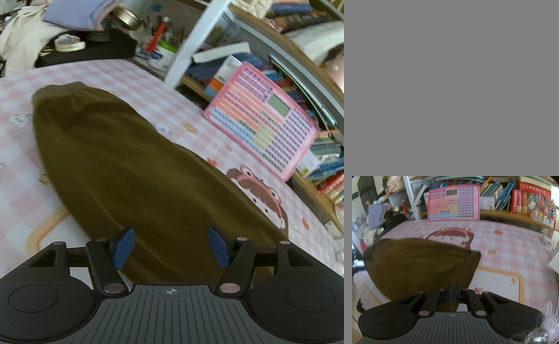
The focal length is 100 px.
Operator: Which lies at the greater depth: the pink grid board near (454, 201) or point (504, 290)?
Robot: the pink grid board near (454, 201)
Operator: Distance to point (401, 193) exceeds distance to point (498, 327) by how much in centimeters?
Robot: 72.8 cm
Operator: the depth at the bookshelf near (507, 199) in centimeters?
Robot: 37.2 cm
